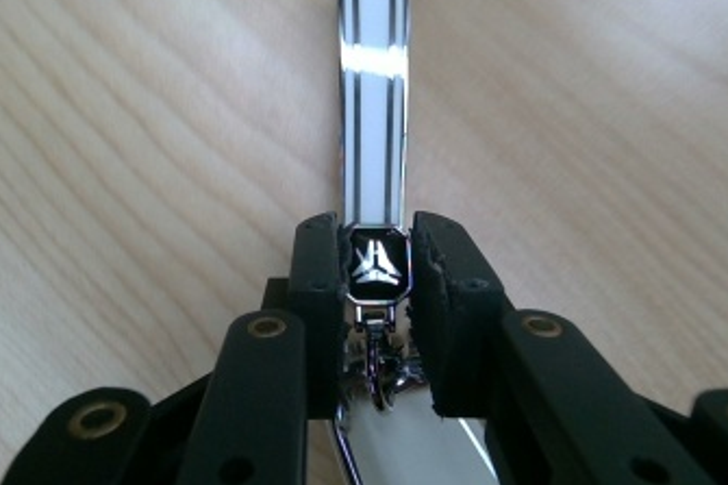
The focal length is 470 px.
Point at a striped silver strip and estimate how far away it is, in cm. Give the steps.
Position in the image: (374, 131)
Opposite edges: (342, 97), (407, 97)
Apparent size = 407 − 342 = 65 px
Actual size ≈ 1.4 cm
Distance from the camera = focal length × actual size ÷ apparent size = 470 × 1.4 ÷ 65 = 10.1 cm
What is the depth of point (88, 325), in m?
0.117
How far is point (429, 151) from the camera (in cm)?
12.9
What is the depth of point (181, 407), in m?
0.065
